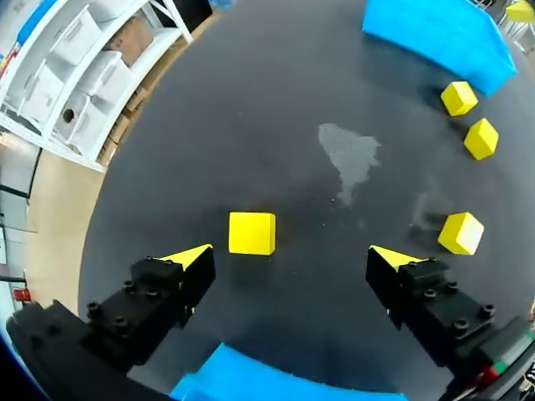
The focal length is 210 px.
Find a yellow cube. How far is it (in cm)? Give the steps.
Location: (252, 230)
Endpoints: (228, 232), (274, 234)
Apparent size = √((274 - 228)² + (234 - 232)²) = 46 px
Real size ≈ 3.3 cm
Depth = focal length · real size / apparent size = 210 · 3.3 / 46 = 15.1 cm
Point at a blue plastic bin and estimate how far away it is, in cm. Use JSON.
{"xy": [413, 11], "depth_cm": 15.9}
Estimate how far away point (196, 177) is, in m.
0.19
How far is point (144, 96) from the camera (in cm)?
105.6
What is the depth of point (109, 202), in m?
0.18
